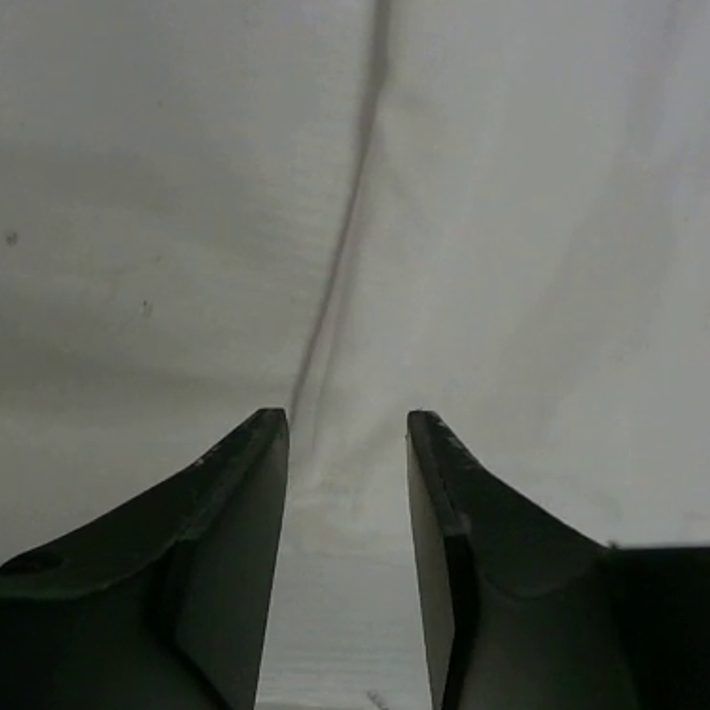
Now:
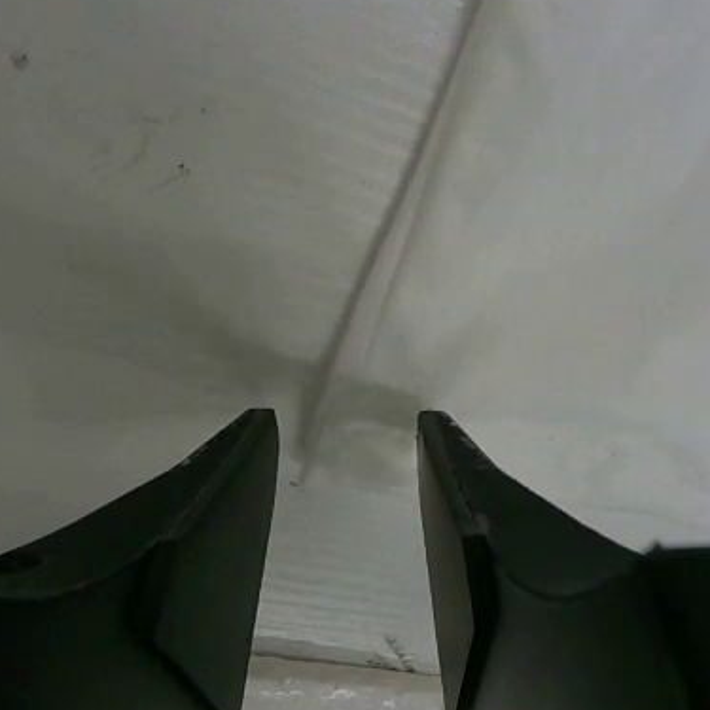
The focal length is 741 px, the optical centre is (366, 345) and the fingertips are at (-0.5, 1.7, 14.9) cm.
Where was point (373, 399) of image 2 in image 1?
[323, 475]
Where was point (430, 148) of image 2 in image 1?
[342, 269]
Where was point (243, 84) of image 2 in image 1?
[187, 235]
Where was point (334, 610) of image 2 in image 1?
[318, 672]
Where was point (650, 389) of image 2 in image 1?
[559, 441]
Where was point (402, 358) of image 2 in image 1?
[343, 438]
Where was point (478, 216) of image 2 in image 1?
[388, 318]
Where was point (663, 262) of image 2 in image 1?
[551, 335]
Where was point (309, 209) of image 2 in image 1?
[251, 325]
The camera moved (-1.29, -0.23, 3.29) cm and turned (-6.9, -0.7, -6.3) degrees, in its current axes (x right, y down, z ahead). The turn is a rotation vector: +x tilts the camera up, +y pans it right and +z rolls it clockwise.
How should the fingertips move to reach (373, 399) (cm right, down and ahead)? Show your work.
In image 1: (323, 475)
Lens distortion: small
Corrected for the turn = (323, 475) rotated by (6.9, 0.7, 6.3) degrees = (324, 380)
Shift in x = 324 - 373 = -49 px
Pixels from centre = 324 - 366 = -42 px
Depth = (focal length · move right - pixels from centre · move ahead) / shift = (741 · (-1.29) - (-42) · 3.29) / (-49) = (-955.89 - (-138.18)) / (-49) = -817.71 / (-49) = 16.7 cm
Right of the camera = (x - centre x) · depth / focal length = (373 - 366) · 16.7 / 741 = 0.2 cm
Down from the camera = (y - centre y) · depth / focal length = (399 - 345) · 16.7 / 741 = 1.2 cm
Offset = (right, down, depth) - fingertips = (0.2, 1.2, 16.7) - (-0.5, 1.7, 14.9) = (0.7, -0.5, 1.8) cm
Is that point where the fingertips would close? maybe
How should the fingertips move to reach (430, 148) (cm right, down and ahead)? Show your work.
In image 1: (342, 269)
Lens distortion: small
Corrected for the turn = (342, 269) rotated by (6.9, 0.7, 6.3) degrees = (364, 176)
Shift in x = 364 - 430 = -66 px
Pixels from centre = 364 - 366 = -2 px
Depth = (focal length · move right - pixels from centre · move ahead) / shift = (741 · (-1.29) - (-2) · 3.29) / (-66) = (-955.89 - (-6.58)) / (-66) = -949.31 / (-66) = 14.4 cm
Right of the camera = (x - centre x) · depth / focal length = (430 - 366) · 14.4 / 741 = 1.2 cm
Down from the camera = (y - centre y) · depth / focal length = (148 - 345) · 14.4 / 741 = -3.8 cm
Offset = (right, down, depth) - fingertips = (1.2, -3.8, 14.4) - (-0.5, 1.7, 14.9) = (1.7, -5.5, -0.5) cm
Is that point where the fingertips would close? no
